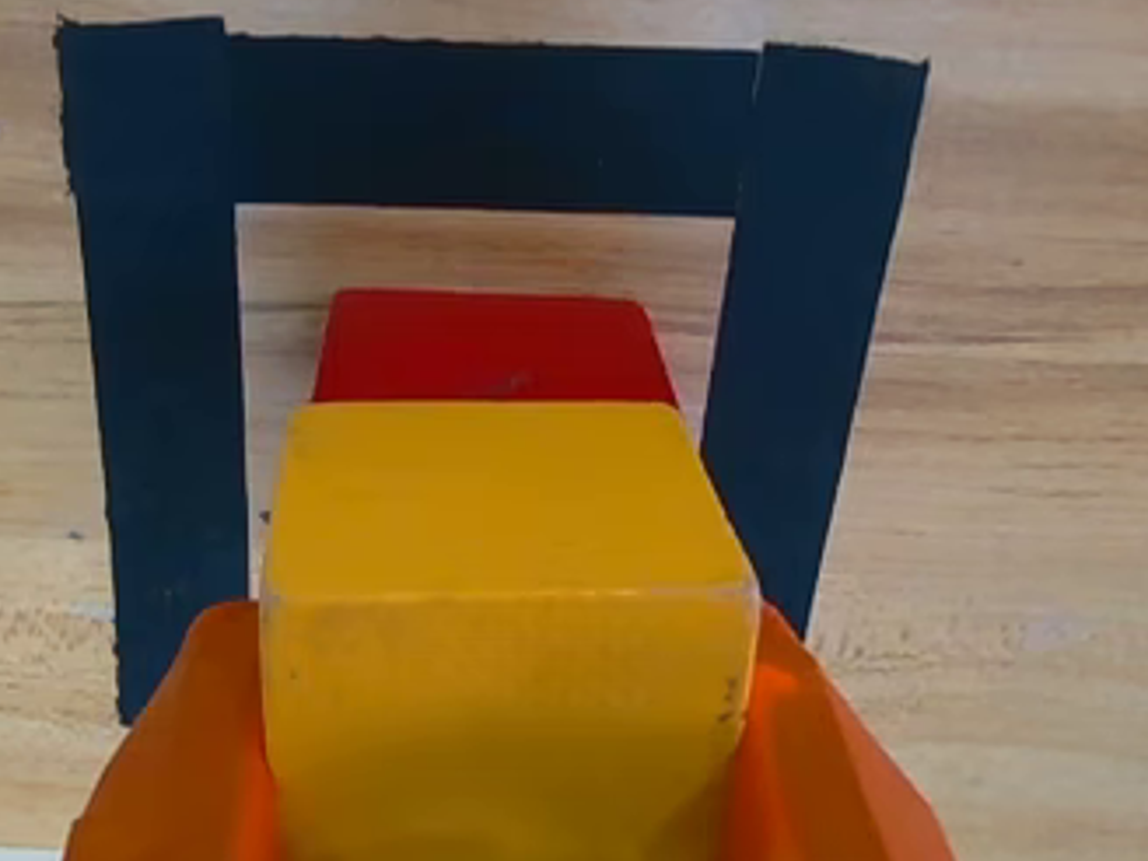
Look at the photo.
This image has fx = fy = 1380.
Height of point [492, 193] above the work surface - 0 in.
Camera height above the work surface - 7 in.
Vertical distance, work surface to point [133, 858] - 4 in.
